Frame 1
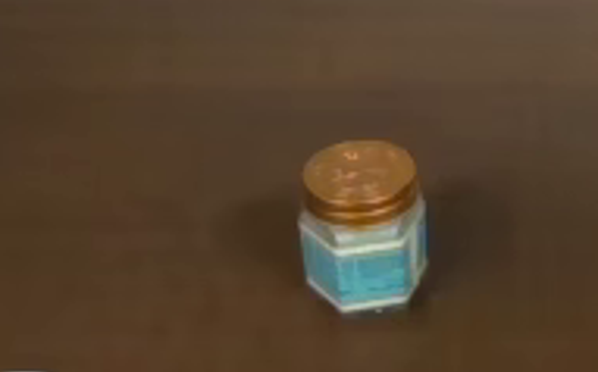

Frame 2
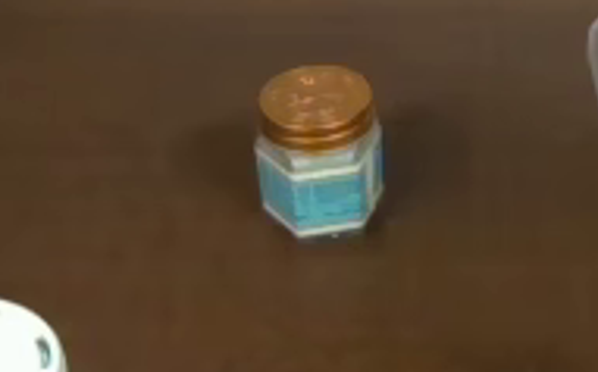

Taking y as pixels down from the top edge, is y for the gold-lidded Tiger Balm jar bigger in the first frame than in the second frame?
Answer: Yes
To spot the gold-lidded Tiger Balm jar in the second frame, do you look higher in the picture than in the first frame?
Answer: Yes
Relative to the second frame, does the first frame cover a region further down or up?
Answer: Up
